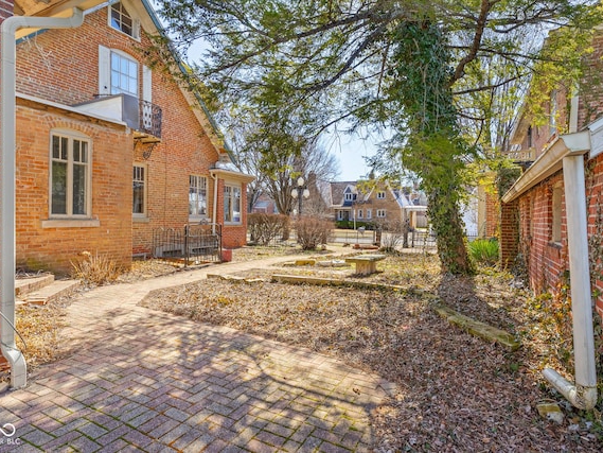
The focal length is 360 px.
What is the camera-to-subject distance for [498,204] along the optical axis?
10.7 meters

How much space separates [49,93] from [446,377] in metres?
11.3

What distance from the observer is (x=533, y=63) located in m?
6.80

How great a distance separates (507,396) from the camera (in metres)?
3.03

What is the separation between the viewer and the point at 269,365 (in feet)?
12.4

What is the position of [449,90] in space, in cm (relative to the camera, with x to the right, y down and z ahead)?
(283, -258, 673)

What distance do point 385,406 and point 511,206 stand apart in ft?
29.9

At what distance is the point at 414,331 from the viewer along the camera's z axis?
458 cm

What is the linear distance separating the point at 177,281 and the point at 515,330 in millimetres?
6726

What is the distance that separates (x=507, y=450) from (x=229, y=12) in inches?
242

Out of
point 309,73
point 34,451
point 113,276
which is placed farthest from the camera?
point 113,276

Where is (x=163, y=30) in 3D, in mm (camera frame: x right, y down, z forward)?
(-2236, -3188, 5864)

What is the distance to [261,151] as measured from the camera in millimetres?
7407

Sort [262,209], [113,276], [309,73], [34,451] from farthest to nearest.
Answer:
[262,209] → [113,276] → [309,73] → [34,451]

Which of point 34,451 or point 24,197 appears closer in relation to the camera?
point 34,451

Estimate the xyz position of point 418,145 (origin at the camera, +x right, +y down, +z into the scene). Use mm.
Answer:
(1547, -1067, 4692)

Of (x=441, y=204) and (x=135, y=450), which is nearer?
(x=135, y=450)

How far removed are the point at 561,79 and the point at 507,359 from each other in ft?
19.2

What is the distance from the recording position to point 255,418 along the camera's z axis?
278 centimetres

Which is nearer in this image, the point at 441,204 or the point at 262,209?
the point at 441,204

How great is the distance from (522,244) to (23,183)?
1113 cm

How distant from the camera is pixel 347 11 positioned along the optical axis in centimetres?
610

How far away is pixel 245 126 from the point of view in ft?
24.9
